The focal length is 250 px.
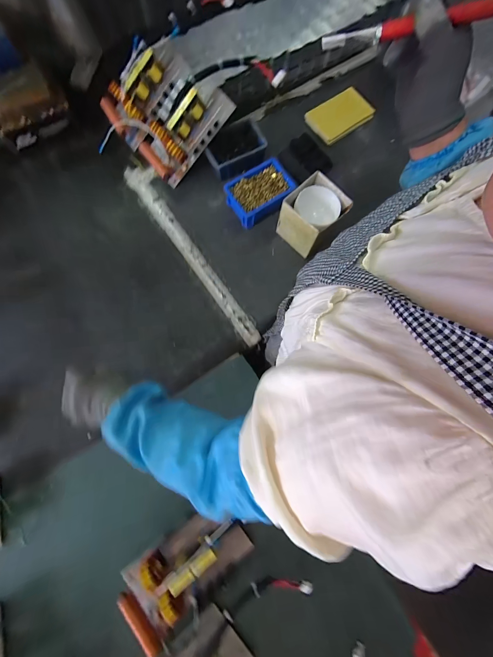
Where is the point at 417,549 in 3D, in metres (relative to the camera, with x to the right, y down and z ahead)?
(0.075, 0.097, 0.108)

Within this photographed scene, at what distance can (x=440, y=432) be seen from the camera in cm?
10.7

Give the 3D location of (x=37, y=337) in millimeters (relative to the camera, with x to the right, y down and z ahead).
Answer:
(-434, 19, 510)

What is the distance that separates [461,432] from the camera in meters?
0.105

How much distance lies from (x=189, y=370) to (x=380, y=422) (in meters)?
0.464

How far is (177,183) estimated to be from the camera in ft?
2.007

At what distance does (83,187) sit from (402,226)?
0.721m

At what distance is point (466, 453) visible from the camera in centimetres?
10.3

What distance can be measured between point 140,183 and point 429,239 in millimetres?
686

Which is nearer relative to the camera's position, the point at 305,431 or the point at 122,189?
the point at 305,431

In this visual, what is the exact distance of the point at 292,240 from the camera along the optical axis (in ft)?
1.888

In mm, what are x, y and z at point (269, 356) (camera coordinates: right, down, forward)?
(50, 62, 537)

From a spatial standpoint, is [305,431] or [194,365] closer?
[305,431]

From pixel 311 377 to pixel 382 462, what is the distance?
6.6 cm

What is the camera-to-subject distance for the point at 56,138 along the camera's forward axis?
64.4cm

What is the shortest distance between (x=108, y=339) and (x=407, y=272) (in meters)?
0.560

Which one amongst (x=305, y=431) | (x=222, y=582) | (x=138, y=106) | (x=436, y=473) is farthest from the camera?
(x=138, y=106)

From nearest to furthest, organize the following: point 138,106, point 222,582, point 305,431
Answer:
1. point 305,431
2. point 222,582
3. point 138,106

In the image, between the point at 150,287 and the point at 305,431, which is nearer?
the point at 305,431

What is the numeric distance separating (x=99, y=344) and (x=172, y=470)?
13.99 inches

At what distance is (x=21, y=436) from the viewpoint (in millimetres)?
502

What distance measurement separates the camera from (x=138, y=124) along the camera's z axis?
577mm

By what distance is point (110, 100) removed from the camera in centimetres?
61.6
